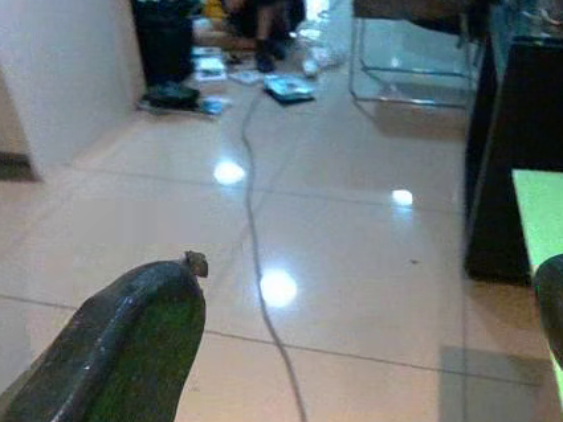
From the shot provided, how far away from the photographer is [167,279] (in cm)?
9.0

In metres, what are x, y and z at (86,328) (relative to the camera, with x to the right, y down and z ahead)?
(-0.026, 0.016, 0.075)

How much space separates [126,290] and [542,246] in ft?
1.405

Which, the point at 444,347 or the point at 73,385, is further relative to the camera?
the point at 444,347

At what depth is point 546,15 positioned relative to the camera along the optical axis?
934 mm

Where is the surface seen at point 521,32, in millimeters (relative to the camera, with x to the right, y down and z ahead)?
(406, -303, 880)

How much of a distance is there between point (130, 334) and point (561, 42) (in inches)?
37.33

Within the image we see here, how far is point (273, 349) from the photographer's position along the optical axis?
1.035 meters

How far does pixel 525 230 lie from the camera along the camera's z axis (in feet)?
1.509

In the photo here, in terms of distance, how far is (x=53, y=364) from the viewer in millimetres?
69

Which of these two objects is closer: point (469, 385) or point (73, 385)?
point (73, 385)

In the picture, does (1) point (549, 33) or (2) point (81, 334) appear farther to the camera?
(1) point (549, 33)

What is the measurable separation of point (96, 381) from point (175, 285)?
27mm

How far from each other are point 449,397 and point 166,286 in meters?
0.958

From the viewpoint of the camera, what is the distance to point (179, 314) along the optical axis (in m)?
0.092

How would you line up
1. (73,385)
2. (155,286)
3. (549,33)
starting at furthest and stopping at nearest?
(549,33) > (155,286) > (73,385)

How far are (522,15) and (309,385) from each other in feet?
2.574

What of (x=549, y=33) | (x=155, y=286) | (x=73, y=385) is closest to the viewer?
(x=73, y=385)

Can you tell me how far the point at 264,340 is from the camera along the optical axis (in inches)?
41.43

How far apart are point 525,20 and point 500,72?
115 mm

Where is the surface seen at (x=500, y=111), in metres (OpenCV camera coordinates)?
(0.384, -0.174, 0.915)

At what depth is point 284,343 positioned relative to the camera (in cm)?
104.4

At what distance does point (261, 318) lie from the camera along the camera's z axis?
3.596 ft
